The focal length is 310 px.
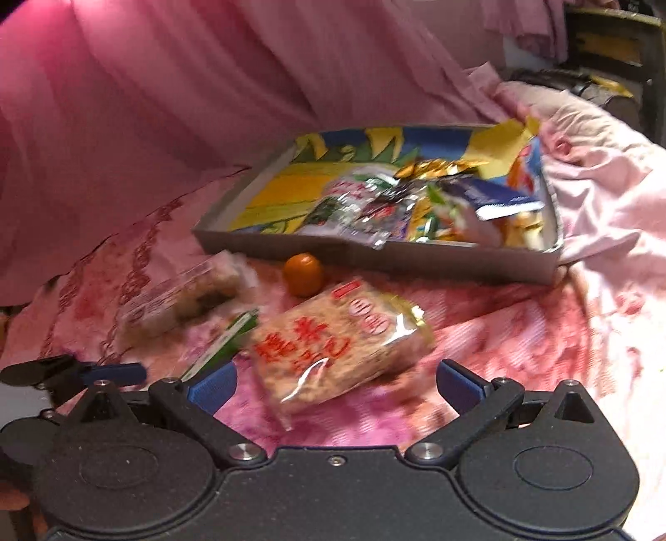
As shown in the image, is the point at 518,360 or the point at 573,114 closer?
the point at 518,360

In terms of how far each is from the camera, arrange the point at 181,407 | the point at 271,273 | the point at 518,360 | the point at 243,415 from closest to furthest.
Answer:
the point at 181,407 < the point at 518,360 < the point at 243,415 < the point at 271,273

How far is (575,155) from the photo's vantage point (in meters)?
0.269

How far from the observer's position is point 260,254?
288 millimetres

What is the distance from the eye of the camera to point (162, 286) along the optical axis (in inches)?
10.18

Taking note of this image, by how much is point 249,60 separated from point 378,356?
0.589 metres

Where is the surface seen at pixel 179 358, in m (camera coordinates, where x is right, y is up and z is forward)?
(-0.133, -0.060, 0.235)

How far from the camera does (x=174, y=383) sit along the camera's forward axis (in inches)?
3.36

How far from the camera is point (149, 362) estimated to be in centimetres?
23.8

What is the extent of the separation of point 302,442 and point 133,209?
0.546 meters

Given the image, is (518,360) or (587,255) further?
(587,255)

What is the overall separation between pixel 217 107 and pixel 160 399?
1.897 ft

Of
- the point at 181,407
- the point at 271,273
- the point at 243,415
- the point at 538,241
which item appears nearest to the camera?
the point at 181,407

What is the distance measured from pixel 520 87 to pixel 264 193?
1.575ft

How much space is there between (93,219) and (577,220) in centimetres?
78.9

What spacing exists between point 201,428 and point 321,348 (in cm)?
12.5

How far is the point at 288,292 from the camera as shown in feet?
0.844

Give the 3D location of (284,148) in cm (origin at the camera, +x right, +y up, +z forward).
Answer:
(-8.1, 21.4, 44.4)

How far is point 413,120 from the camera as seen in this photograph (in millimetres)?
508

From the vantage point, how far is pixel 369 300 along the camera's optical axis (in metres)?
0.203

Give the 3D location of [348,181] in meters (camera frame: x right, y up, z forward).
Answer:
(0.012, 0.114, 0.322)

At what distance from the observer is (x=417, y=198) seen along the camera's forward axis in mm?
273

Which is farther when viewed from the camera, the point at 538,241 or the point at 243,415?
the point at 538,241
